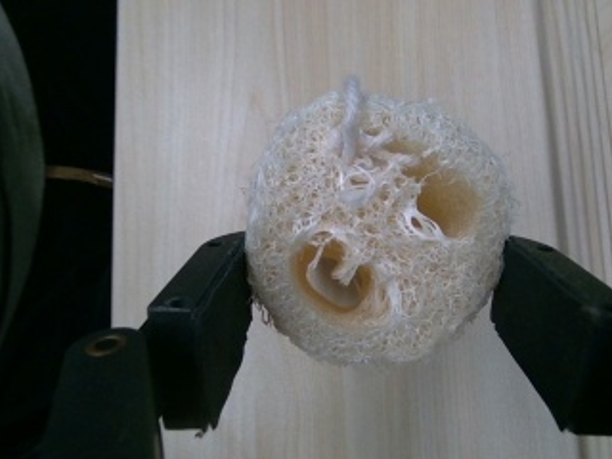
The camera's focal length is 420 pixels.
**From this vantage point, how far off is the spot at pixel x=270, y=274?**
roughly 89 mm

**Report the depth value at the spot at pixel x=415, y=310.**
roughly 84 mm

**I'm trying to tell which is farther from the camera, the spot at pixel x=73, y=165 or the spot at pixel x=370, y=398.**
the spot at pixel x=73, y=165

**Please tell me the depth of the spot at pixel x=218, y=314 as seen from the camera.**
roughly 78 mm

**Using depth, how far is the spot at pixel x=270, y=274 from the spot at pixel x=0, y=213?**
roughly 272 mm

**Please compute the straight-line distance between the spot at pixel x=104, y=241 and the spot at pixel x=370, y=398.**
roughly 236 mm

